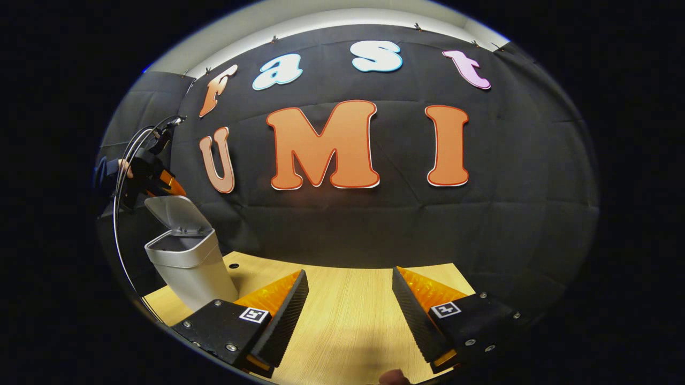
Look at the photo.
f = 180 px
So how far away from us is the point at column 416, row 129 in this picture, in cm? The depth is 45 cm.
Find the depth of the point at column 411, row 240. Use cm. About 55 cm from the camera.
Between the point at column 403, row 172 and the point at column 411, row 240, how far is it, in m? It comes to 0.28 m.
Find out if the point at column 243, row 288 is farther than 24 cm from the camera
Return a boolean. True
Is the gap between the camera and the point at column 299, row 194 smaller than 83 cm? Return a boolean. True
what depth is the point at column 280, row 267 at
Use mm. Around 635 mm.
